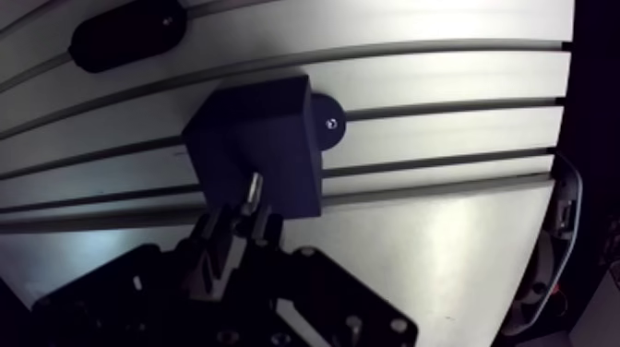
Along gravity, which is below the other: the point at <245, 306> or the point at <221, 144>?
The point at <221, 144>
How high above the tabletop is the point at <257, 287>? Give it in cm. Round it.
~18 centimetres
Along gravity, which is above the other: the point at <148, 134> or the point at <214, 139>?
The point at <214, 139>
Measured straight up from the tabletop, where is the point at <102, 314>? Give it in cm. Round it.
~19 centimetres
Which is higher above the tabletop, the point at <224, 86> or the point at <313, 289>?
The point at <313, 289>
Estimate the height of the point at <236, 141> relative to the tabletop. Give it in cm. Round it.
~7 centimetres
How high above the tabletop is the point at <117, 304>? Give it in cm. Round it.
~19 centimetres
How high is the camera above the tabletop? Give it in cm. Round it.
~25 centimetres
